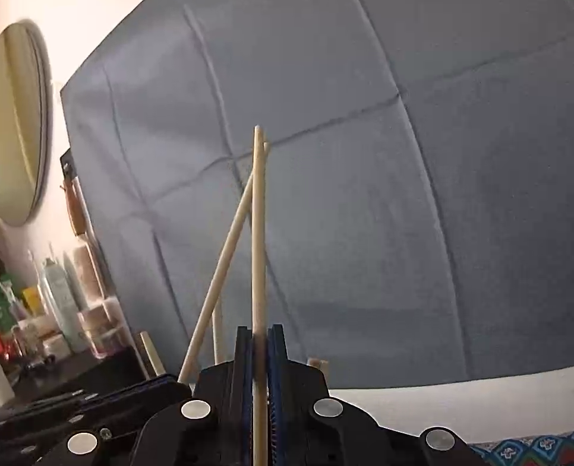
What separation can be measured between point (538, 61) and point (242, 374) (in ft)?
1.134

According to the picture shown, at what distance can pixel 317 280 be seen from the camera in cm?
41.2

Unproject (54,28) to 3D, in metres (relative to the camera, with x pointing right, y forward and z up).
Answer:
(-0.490, 0.585, 0.457)

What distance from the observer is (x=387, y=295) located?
374 millimetres

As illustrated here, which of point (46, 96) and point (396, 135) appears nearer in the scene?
point (396, 135)

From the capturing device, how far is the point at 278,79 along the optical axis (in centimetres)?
38.0

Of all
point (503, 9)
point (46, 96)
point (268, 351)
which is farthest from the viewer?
point (46, 96)

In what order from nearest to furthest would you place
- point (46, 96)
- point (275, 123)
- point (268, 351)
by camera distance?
point (268, 351)
point (275, 123)
point (46, 96)

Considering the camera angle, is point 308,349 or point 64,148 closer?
point 308,349

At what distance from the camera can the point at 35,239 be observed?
0.791 metres

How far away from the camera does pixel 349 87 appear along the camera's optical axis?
13.55 inches

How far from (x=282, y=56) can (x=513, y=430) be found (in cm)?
49.9

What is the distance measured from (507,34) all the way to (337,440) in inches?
13.80

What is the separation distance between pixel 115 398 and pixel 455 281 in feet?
1.031

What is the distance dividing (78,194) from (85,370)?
0.347 m

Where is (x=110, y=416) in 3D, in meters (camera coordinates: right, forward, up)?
(-0.071, 0.123, -0.075)

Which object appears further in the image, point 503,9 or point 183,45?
point 183,45

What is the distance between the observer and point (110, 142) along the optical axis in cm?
54.8

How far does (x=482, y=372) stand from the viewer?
335 mm

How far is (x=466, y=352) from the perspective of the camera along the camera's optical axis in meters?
0.340

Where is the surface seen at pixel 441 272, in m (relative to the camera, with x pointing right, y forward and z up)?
(0.154, 0.339, -0.038)

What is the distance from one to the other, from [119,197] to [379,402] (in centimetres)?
50.5

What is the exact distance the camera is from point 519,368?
0.313m
